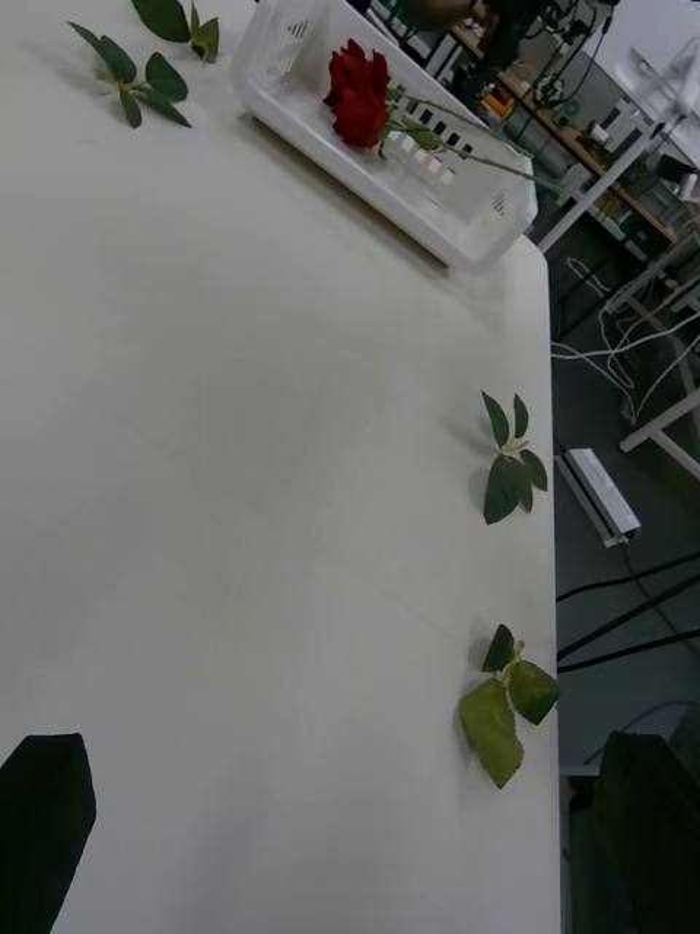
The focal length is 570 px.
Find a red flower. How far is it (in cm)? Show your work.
Pixel: (358, 95)
Opposite edges: (350, 143), (364, 52)
Apparent size = sqrt((364 - 350)**2 + (143 - 52)**2) = 92 px
Actual size ~ 11.5 cm
Depth = focal length * actual size / apparent size = 570 * 11.5 / 92 = 71.2 cm
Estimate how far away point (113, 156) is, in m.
0.464
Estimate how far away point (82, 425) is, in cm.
30.9
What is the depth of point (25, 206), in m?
0.377
